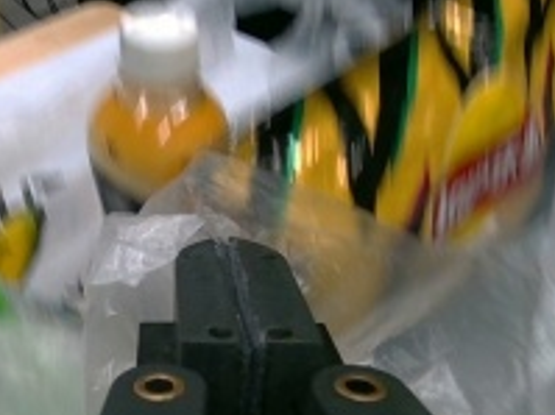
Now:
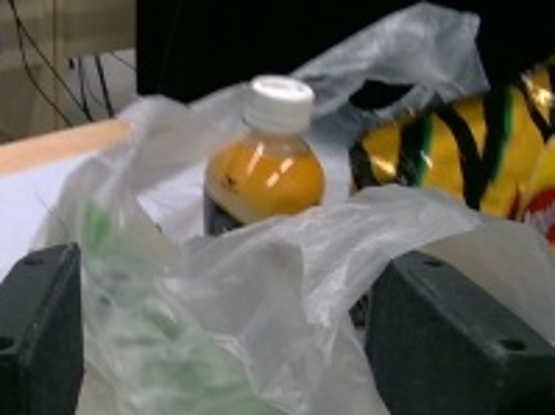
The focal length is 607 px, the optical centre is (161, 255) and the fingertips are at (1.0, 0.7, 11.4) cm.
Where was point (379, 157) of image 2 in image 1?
[236, 160]
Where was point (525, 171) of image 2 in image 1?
[437, 137]
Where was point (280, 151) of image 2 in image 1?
[168, 99]
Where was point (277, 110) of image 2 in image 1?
[152, 62]
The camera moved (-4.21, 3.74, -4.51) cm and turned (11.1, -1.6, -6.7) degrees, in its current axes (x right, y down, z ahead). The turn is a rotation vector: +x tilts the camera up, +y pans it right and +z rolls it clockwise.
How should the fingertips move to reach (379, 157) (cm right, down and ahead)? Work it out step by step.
Match in image 1: (236, 160)
Lens distortion: small
With the camera's turn undone = (236, 160) rotated by (-11.1, 1.6, 6.7) degrees = (256, 288)
Parallax in y = 288 - 157 = 131 px
Pixels from centre = 288 - 255 = 33 px
Depth = (focal length × move down - pixels from centre × move ahead) / parallax = (607 × 3.74 - 33 × (-4.51)) / 131 = (2270.18 - (-148.83)) / 131 = 2419.01 / 131 = 18.5 cm
Right of the camera = (x - centre x) × depth / focal length = (379 - 161) × 18.5 / 607 = 6.6 cm
Down from the camera = (y - centre y) × depth / focal length = (157 - 255) × 18.5 / 607 = -3.0 cm
From the fingertips = (right, down, depth) - fingertips = (6.6, -3.0, 18.5) - (1.0, 0.7, 11.4) = (5.6, -3.7, 7.1) cm
Between the fingers? no
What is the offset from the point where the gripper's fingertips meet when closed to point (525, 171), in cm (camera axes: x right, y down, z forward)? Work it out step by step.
Match in image 1: (437, 137)
Lens distortion: small
With the camera's turn undone = (437, 137) rotated by (-11.1, 1.6, 6.7) degrees = (459, 289)
Parallax in y = 289 - 171 = 118 px
Pixels from centre = 289 - 255 = 34 px
Depth = (focal length × move down - pixels from centre × move ahead) / parallax = (607 × 3.74 - 34 × (-4.51)) / 118 = (2270.18 - (-153.34)) / 118 = 2423.52 / 118 = 20.5 cm
Right of the camera = (x - centre x) × depth / focal length = (525 - 161) × 20.5 / 607 = 12.3 cm
Down from the camera = (y - centre y) × depth / focal length = (171 - 255) × 20.5 / 607 = -2.8 cm
From the fingertips = (right, down, depth) - fingertips = (12.3, -2.8, 20.5) - (1.0, 0.7, 11.4) = (11.3, -3.5, 9.1) cm
Between the fingers? no
